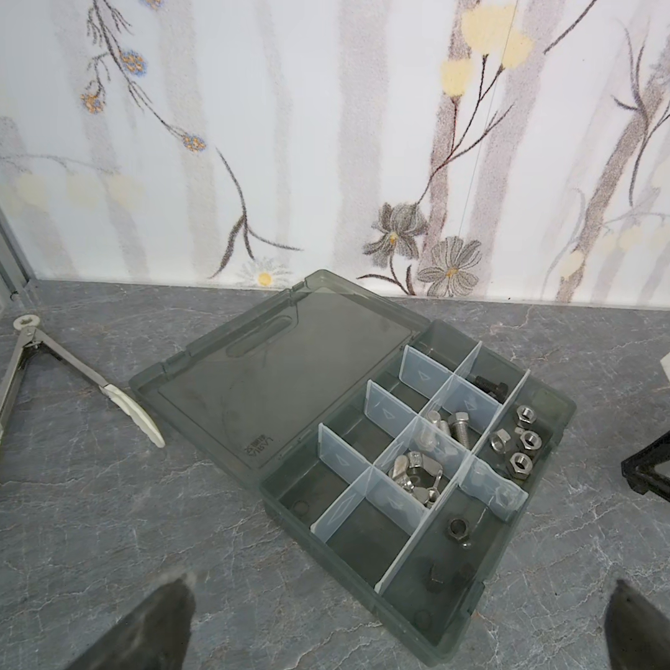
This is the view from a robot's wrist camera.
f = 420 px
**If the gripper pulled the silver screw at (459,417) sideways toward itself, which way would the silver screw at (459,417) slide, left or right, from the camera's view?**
Left.

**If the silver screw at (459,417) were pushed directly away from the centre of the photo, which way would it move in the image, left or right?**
Right.

